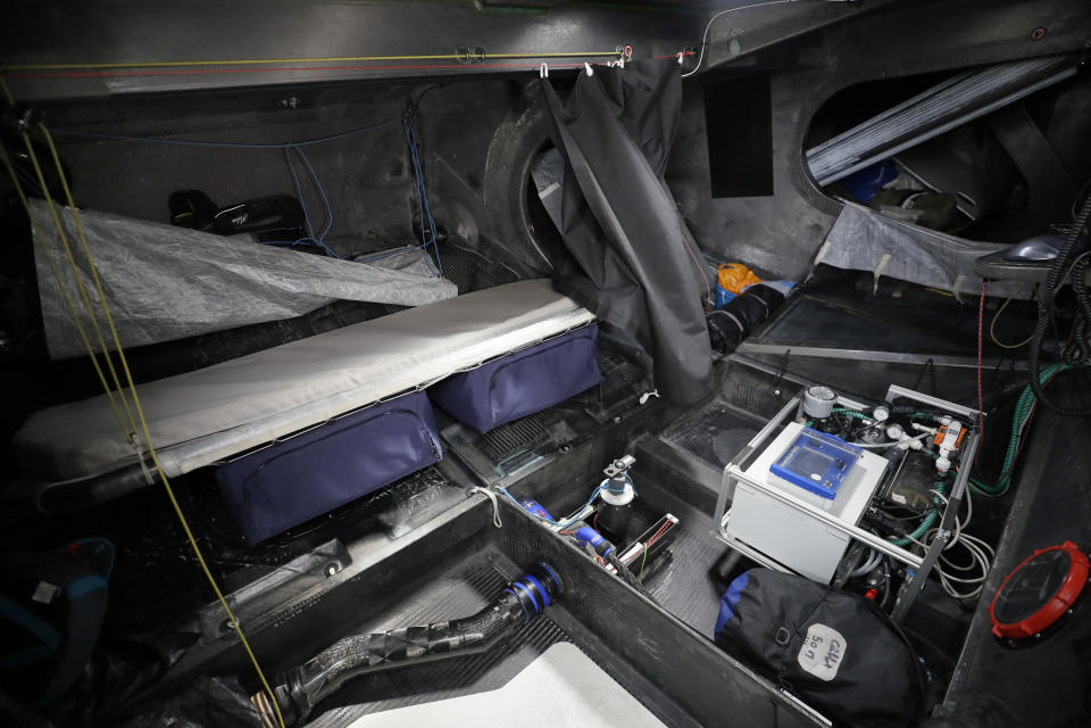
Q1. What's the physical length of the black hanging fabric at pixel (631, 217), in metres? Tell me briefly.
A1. That's around 1.18 meters.

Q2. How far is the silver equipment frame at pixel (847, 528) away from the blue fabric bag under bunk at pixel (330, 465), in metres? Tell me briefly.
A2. About 1.42 meters apart.

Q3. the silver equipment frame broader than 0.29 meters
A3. Yes.

